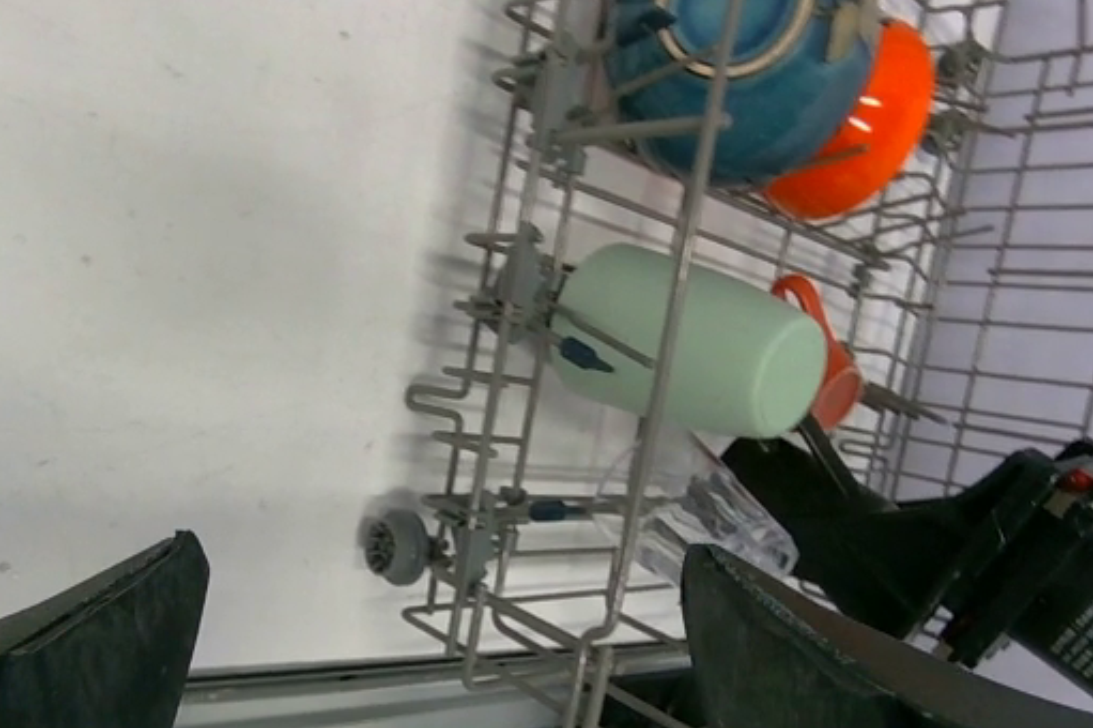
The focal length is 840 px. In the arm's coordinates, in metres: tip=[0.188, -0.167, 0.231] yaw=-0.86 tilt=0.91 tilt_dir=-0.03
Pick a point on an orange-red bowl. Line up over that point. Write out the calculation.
Orange-red bowl: at (873, 142)
Going straight down, the gripper lands at: (74, 382)
Offset right in the image ≈ 0.353 m
Offset up in the image ≈ 0.102 m
Image right, in the arm's axes = (cos(yaw), sin(yaw)) = (cos(-0.86), sin(-0.86)) = (0.652, -0.758)
Image up, in the arm's axes = (-sin(yaw), cos(yaw)) = (0.758, 0.652)
Move = offset right * image right + offset up * image up = 0.353 * (0.652, -0.758) + 0.102 * (0.758, 0.652) = (0.307, -0.201) m
Goal = tip + move = (0.188, -0.167) + (0.307, -0.201) = (0.495, -0.368) m
Length of the move = sqrt(0.307^2 + (-0.201)^2) = 0.367 m
Already lined up (within 0.02 m)? 0.367 >= 0.02, so no
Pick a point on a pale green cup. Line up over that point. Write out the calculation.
Pale green cup: at (749, 356)
Going straight down, the gripper lands at: (74, 382)
Offset right in the image ≈ 0.212 m
Offset up in the image ≈ 0.009 m
Image right, in the arm's axes = (cos(yaw), sin(yaw)) = (cos(-0.86), sin(-0.86)) = (0.652, -0.758)
Image up, in the arm's axes = (-sin(yaw), cos(yaw)) = (0.758, 0.652)
Move = offset right * image right + offset up * image up = 0.212 * (0.652, -0.758) + 0.009 * (0.758, 0.652) = (0.145, -0.155) m
Goal = tip + move = (0.188, -0.167) + (0.145, -0.155) = (0.333, -0.322) m
Length of the move = sqrt(0.145^2 + (-0.155)^2) = 0.212 m
Already lined up (within 0.02 m)? 0.212 >= 0.02, so no
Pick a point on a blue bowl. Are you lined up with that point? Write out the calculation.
Blue bowl: at (803, 56)
Going straight down, the gripper lands at: (74, 382)
Offset right in the image ≈ 0.246 m
Offset up in the image ≈ 0.125 m
Image right, in the arm's axes = (cos(yaw), sin(yaw)) = (cos(-0.86), sin(-0.86)) = (0.652, -0.758)
Image up, in the arm's axes = (-sin(yaw), cos(yaw)) = (0.758, 0.652)
Move = offset right * image right + offset up * image up = 0.246 * (0.652, -0.758) + 0.125 * (0.758, 0.652) = (0.255, -0.105) m
Goal = tip + move = (0.188, -0.167) + (0.255, -0.105) = (0.443, -0.272) m
Length of the move = sqrt(0.255^2 + (-0.105)^2) = 0.276 m
Lined up (within 0.02 m)? 0.276 >= 0.02, so no
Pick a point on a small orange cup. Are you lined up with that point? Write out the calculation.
Small orange cup: at (841, 392)
Going straight down, the gripper lands at: (74, 382)
Offset right in the image ≈ 0.321 m
Offset up in the image ≈ -0.020 m
Image right, in the arm's axes = (cos(yaw), sin(yaw)) = (cos(-0.86), sin(-0.86)) = (0.652, -0.758)
Image up, in the arm's axes = (-sin(yaw), cos(yaw)) = (0.758, 0.652)
Move = offset right * image right + offset up * image up = 0.321 * (0.652, -0.758) + (-0.020) * (0.758, 0.652) = (0.194, -0.256) m
Goal = tip + move = (0.188, -0.167) + (0.194, -0.256) = (0.382, -0.423) m
Length of the move = sqrt(0.194^2 + (-0.256)^2) = 0.321 m
Lined up (within 0.02 m)? 0.321 >= 0.02, so no
